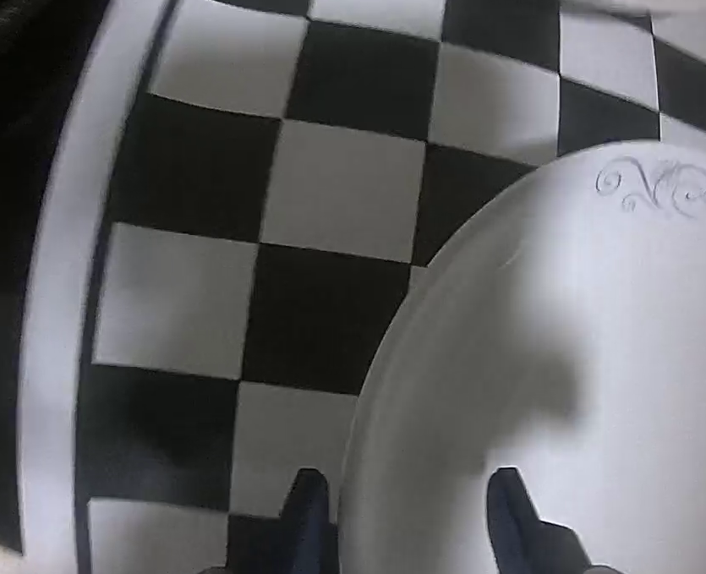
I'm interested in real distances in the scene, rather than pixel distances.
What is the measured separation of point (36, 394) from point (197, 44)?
0.425 feet

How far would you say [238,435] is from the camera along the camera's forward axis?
155 millimetres

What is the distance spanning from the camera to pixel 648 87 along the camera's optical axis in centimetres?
18.9

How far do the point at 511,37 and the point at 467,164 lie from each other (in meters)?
0.061

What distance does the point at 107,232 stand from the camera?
0.154 metres

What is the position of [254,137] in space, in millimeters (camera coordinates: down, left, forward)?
(-49, 33, 164)

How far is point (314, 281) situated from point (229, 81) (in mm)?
75

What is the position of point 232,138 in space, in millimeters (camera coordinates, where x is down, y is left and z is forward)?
(-49, 40, 162)

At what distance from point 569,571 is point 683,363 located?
0.133 meters

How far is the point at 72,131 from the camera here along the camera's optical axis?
155 mm

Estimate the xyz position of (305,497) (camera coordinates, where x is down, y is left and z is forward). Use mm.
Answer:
(45, 11, 106)

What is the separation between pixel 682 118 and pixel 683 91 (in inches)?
0.61

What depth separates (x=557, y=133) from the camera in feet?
0.589

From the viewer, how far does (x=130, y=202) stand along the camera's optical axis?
15.6 centimetres

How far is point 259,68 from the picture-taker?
16.5 cm

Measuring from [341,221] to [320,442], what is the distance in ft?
0.232

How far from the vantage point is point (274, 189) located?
163 millimetres

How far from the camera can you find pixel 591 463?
0.528 feet
